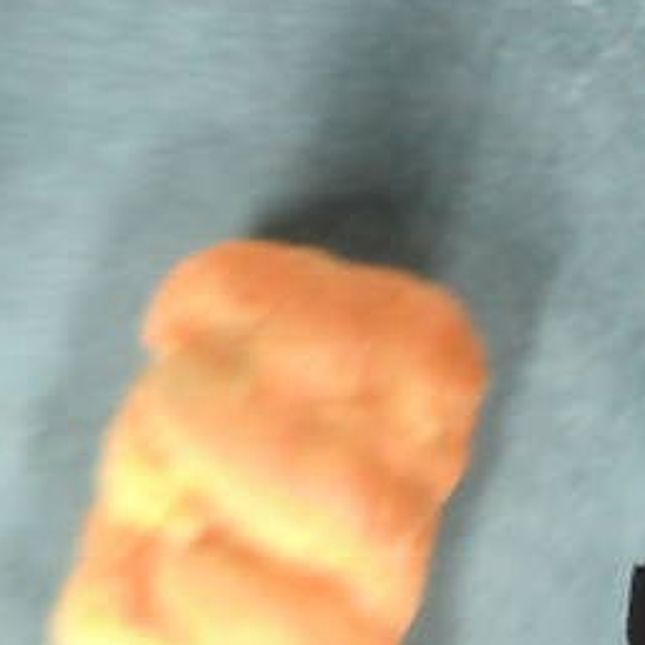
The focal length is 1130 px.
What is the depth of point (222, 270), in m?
0.172
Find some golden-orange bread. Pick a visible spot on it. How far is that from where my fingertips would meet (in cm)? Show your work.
Where the fingertips would meet: pixel (218, 604), depth ≈ 12.3 cm
Golden-orange bread: pixel (285, 447), depth ≈ 15.7 cm
Ahead = object depth - fingertip depth = 15.7 - 12.3 = 3.4 cm
Right of the fingertips ≈ 1.0 cm
Down from the fingertips ≈ -1.4 cm
Total distance = sqrt(ahead^2 + right^2 + down^2) = sqrt(3.4^2 + 1.0^2 + (-1.4)^2) = 3.8 cm
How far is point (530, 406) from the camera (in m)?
0.198
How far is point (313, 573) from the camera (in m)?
0.156
